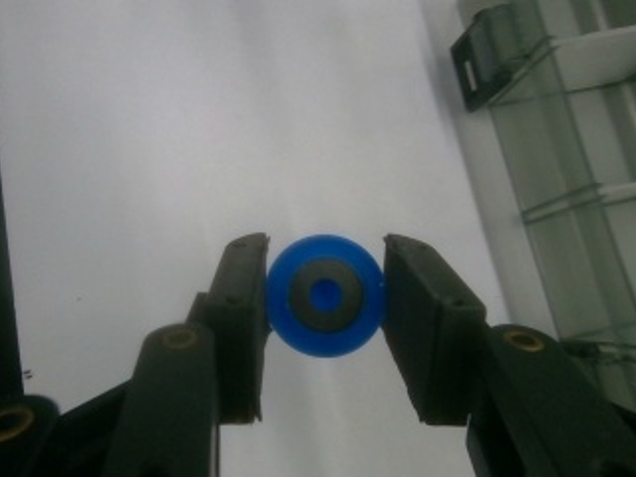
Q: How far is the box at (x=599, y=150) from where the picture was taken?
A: 17.9 centimetres
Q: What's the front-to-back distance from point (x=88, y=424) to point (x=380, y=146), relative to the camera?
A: 10.5 centimetres
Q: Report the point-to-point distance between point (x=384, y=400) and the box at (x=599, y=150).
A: 13.0 centimetres
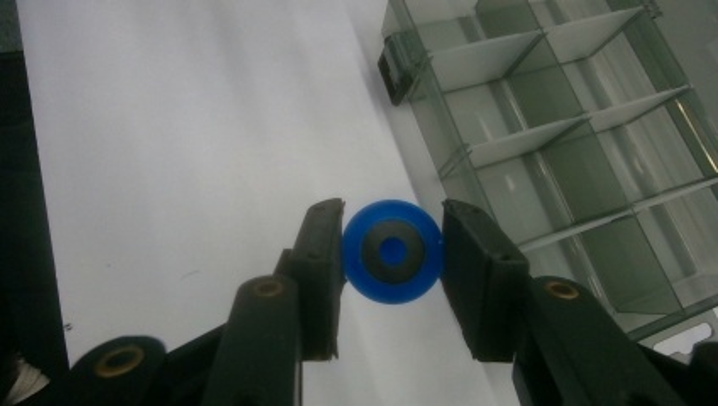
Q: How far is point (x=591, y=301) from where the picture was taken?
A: 6.3 centimetres
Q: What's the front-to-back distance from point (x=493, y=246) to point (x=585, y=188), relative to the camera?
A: 10.9 centimetres
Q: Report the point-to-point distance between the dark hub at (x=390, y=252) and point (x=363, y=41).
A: 16.2 centimetres
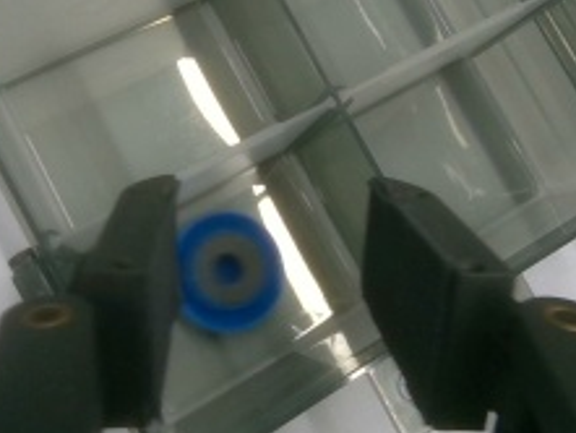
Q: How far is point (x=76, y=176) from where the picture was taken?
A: 13.7 centimetres
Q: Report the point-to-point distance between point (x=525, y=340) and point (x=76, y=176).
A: 10.8 centimetres
